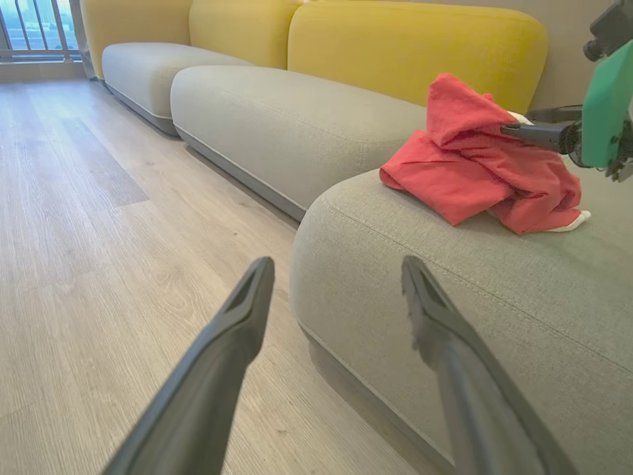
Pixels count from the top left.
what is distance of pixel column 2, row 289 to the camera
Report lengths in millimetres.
roughly 742 millimetres

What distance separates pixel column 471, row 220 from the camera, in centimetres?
roughly 38.4 centimetres

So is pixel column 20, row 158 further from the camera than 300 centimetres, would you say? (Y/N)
N

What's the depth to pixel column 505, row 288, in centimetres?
roughly 31.1 centimetres

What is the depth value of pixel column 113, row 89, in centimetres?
roughly 218.1 centimetres

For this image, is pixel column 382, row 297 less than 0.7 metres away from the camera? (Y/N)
Y

